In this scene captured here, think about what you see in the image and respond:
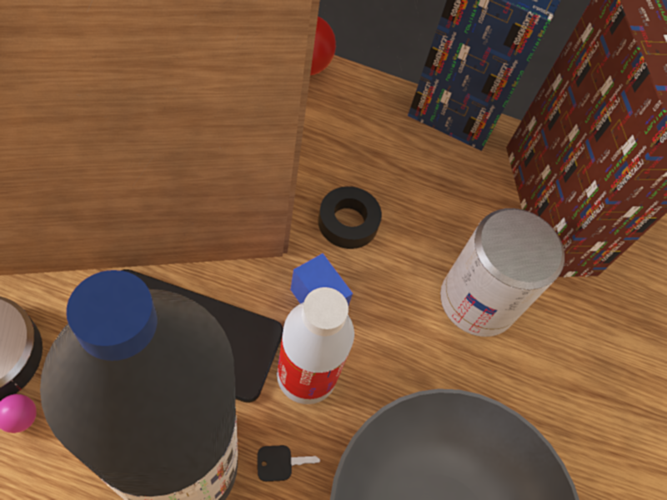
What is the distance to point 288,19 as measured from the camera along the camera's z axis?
356mm

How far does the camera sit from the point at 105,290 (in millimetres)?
237

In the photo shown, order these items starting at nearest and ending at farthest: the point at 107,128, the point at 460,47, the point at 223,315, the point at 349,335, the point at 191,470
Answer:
1. the point at 191,470
2. the point at 107,128
3. the point at 349,335
4. the point at 223,315
5. the point at 460,47

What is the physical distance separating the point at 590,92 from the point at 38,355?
500 millimetres

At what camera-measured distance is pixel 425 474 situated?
0.520 m

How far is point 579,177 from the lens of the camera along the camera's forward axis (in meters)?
0.552

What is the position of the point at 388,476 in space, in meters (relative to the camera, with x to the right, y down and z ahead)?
(0.044, 0.181, 0.513)

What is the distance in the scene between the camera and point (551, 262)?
50.7cm

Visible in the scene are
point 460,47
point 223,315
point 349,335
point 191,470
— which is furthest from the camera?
point 460,47

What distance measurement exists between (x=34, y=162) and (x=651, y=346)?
0.551 m

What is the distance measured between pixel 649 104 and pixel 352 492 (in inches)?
14.07

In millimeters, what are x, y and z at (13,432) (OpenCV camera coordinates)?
(-243, 139, 488)

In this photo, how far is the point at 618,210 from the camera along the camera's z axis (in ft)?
1.714

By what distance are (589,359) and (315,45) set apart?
0.412 m

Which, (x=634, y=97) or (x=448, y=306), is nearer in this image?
(x=634, y=97)

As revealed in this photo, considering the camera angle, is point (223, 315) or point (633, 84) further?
point (223, 315)

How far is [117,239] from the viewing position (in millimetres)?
536

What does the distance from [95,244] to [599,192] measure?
0.417 metres

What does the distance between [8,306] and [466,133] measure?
467 mm

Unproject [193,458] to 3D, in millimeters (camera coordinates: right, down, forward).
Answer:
(-66, 99, 306)

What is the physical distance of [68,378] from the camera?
26.3 centimetres

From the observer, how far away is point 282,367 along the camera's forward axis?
503 millimetres

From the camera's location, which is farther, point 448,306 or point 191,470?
point 448,306
